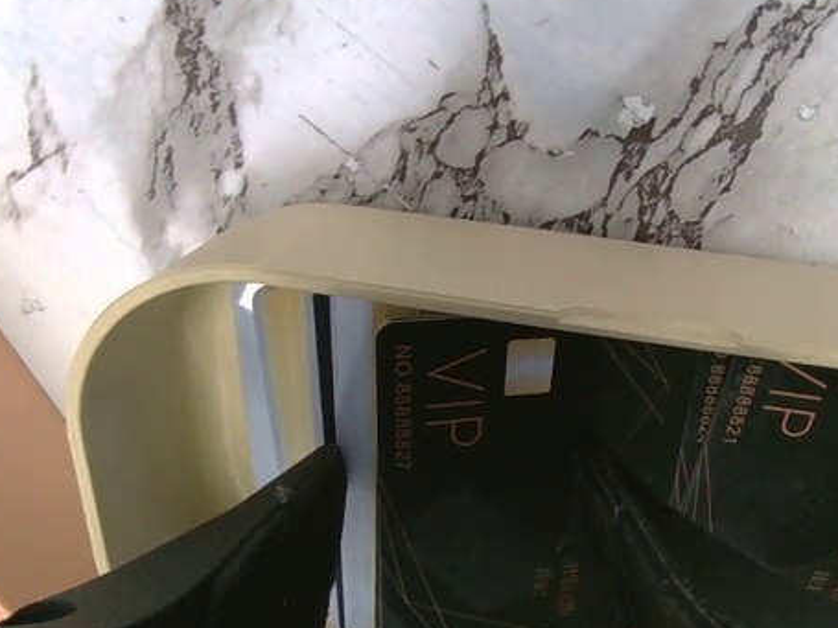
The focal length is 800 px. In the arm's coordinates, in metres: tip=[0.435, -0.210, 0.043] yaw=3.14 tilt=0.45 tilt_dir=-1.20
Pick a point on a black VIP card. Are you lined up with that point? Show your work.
Black VIP card: at (476, 402)
Where the gripper would land: (458, 464)
Gap right in the image ≈ 0.003 m
Gap up in the image ≈ 0.013 m
Image right, in the arm's axes = (cos(yaw), sin(yaw)) = (cos(3.14), sin(3.14)) = (-1.000, 0.002)
Image up, in the arm's axes = (-sin(yaw), cos(yaw)) = (-0.002, -1.000)
Move = gap right · image right + gap up · image up = 0.003 · (-1.000, 0.002) + 0.013 · (-0.002, -1.000) = (-0.003, -0.013) m
Target = tip + move = (0.435, -0.210) + (-0.003, -0.013) = (0.432, -0.223) m
Length of the move = √((-0.003)² + (-0.013)²) = 0.013 m
Lined up (within 0.02 m)? 0.013 < 0.02, so yes
